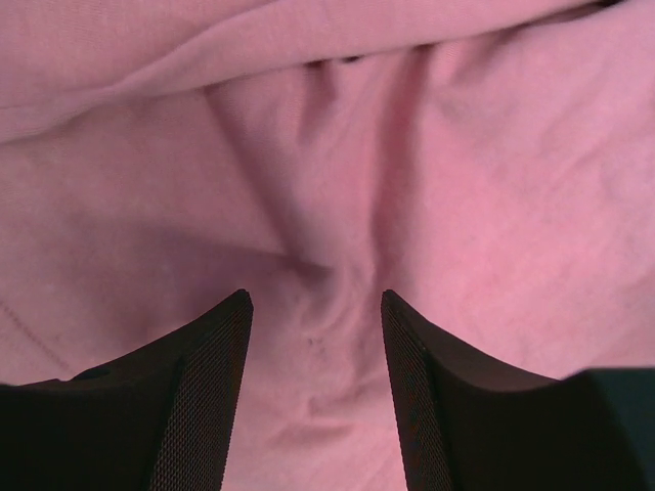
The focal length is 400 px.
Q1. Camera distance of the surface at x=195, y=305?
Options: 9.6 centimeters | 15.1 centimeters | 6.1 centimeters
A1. 15.1 centimeters

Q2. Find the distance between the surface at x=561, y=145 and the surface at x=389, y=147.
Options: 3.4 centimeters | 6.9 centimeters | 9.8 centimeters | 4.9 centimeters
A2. 9.8 centimeters

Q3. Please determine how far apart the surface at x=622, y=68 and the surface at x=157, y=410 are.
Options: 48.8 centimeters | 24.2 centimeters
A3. 24.2 centimeters

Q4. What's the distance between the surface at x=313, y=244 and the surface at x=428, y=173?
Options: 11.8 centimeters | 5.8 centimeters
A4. 5.8 centimeters

